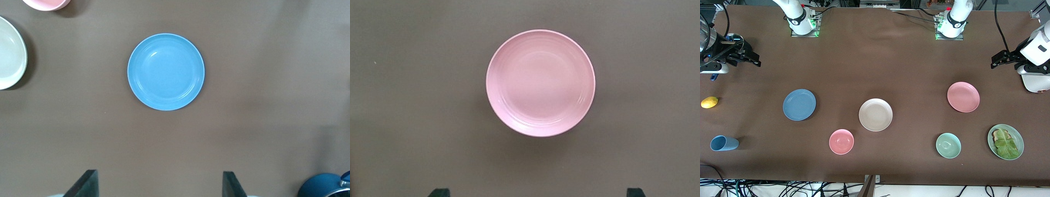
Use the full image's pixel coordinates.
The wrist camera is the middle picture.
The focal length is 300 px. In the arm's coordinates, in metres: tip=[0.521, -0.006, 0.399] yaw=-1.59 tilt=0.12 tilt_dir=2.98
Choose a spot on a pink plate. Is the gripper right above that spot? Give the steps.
Pink plate: pixel (540, 83)
Going straight down, the gripper lands at: (556, 70)
Error right in the image ~ -0.030 m
Error up in the image ~ -0.024 m
Image right, in the arm's axes = (cos(yaw), sin(yaw)) = (cos(-1.59), sin(-1.59)) = (-0.019, -1.000)
Image up, in the arm's axes = (-sin(yaw), cos(yaw)) = (1.000, -0.019)
Move = error right * image right + error up * image up = -0.030 * (-0.019, -1.000) + (-0.024) * (1.000, -0.019) = (-0.023, 0.030) m
New position = tip + move = (0.521, -0.006) + (-0.023, 0.030) = (0.498, 0.024) m
Length of the move = sqrt((-0.023)**2 + 0.030**2) = 0.038 m
Lined up (within 0.02 m)? 0.038 >= 0.02, so no
